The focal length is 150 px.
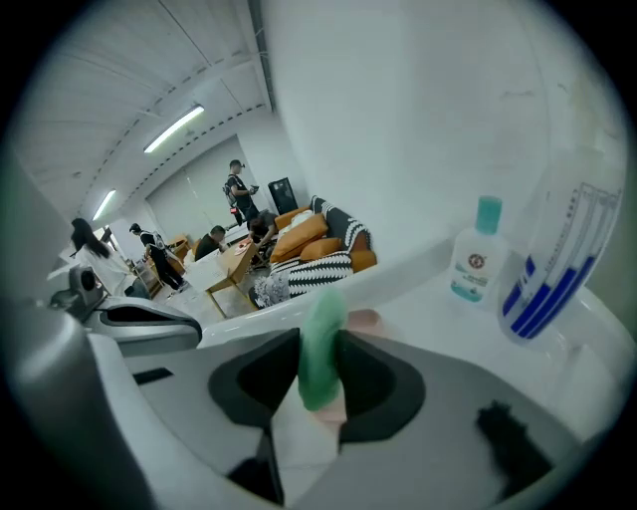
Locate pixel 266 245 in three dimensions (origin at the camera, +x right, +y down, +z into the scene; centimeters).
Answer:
(-83.9, -15.3, 221.2)

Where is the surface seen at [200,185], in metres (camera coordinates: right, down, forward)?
(-3.040, -1.760, 2.986)

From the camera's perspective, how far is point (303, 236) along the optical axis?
1.09 m

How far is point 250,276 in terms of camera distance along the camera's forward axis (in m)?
2.02

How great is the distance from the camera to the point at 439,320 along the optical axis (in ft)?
0.47

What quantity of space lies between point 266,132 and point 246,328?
384.5 centimetres

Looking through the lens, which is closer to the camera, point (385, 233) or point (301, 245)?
point (385, 233)

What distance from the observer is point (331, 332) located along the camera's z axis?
102 millimetres

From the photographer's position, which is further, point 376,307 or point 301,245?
point 301,245

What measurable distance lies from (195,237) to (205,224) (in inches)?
22.03

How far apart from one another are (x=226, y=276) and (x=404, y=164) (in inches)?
56.12

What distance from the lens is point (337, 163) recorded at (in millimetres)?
722

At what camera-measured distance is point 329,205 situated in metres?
1.21

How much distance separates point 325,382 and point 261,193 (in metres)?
3.76

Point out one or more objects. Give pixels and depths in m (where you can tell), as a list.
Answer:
- teal cap (489,214)
- pale pink soap dish (363,322): 0.175 m
- white sink counter (439,330): 0.135 m

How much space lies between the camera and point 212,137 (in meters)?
2.51

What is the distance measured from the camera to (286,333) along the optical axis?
0.315 feet

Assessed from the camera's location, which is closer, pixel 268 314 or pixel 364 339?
pixel 364 339
